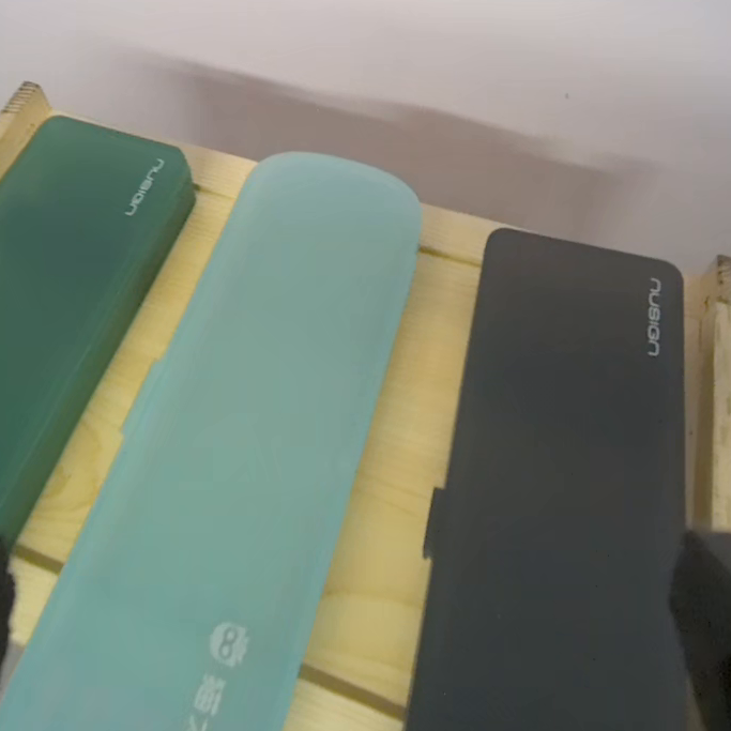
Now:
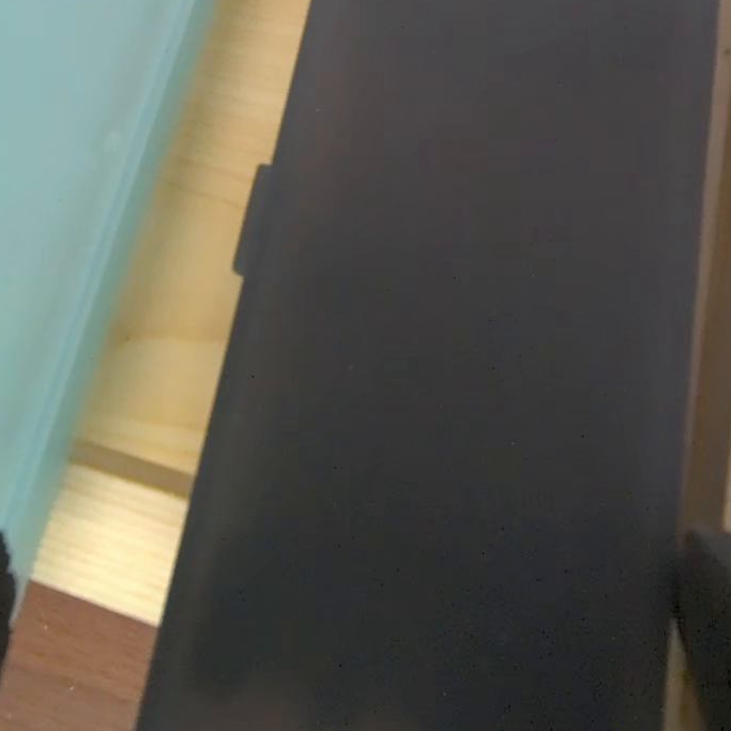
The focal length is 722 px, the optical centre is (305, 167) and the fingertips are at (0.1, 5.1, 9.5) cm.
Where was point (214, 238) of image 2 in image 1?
[385, 528]
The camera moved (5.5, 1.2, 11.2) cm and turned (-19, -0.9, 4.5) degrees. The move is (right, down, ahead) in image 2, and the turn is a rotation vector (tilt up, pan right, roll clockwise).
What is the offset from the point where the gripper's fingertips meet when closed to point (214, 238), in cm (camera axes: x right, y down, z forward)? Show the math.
Match in image 1: (385, 528)
Lens distortion: small
With the camera's turn undone = (385, 528) rotated by (19, 0.9, -4.5) degrees = (405, 257)
Parallax in x = 405 - 214 = 191 px
Pixels from centre = 405 - 305 = 100 px
Depth = (focal length * move right - pixels from centre * move ahead) / parallax = (722 * 5.5 - 100 * 11.2) / 191 = (3971 - 1120) / 191 = 2851 / 191 = 14.9 cm
Right of the camera = (x - centre x) * depth / focal length = (214 - 305) * 14.9 / 722 = -1.9 cm
Down from the camera = (y - centre y) * depth / focal length = (238 - 167) * 14.9 / 722 = 1.5 cm
From the fingertips = (right, down, depth) - fingertips = (-1.9, 1.5, 14.9) - (0.1, 5.1, 9.5) = (-2.0, -3.6, 5.4) cm
If I closed now, would that point be between the fingertips? no
